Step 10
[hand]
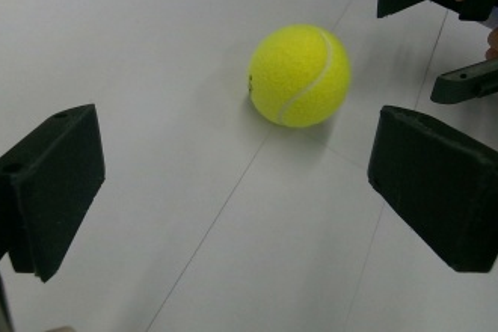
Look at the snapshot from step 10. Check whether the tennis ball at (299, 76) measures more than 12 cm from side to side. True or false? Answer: false
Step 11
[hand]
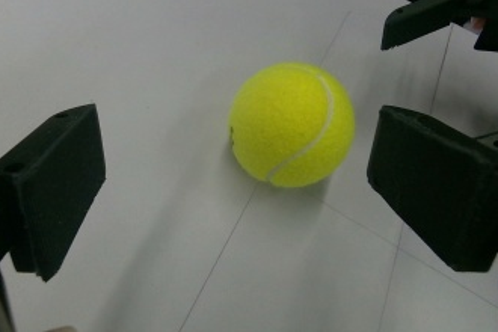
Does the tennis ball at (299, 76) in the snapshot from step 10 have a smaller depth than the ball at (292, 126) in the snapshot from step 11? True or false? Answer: false
